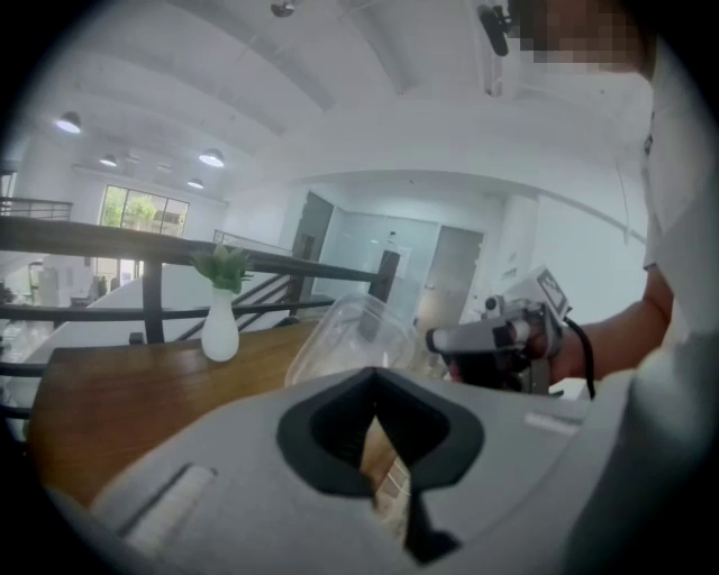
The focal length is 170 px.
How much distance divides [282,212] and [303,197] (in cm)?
62.3

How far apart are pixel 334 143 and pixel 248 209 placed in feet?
11.00

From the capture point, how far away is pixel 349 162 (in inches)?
81.36

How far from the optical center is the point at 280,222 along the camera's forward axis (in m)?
3.24

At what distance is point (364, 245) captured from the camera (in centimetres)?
436.4

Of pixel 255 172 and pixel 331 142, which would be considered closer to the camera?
pixel 331 142

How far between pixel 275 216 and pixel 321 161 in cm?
170.3

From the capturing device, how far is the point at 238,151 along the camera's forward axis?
11.680ft

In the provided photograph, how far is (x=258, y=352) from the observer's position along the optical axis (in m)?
0.48

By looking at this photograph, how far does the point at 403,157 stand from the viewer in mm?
1701

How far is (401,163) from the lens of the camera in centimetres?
170.8

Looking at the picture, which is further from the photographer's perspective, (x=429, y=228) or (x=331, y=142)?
(x=429, y=228)

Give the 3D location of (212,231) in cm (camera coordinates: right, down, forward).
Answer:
(-584.0, -197.6, 496.2)

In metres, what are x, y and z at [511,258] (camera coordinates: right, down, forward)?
(1.883, -0.327, 1.804)

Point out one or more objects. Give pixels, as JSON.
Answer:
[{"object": "clear lid", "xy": [357, 335]}]

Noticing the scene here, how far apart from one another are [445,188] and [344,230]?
2.84m

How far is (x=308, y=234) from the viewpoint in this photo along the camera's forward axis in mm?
3908
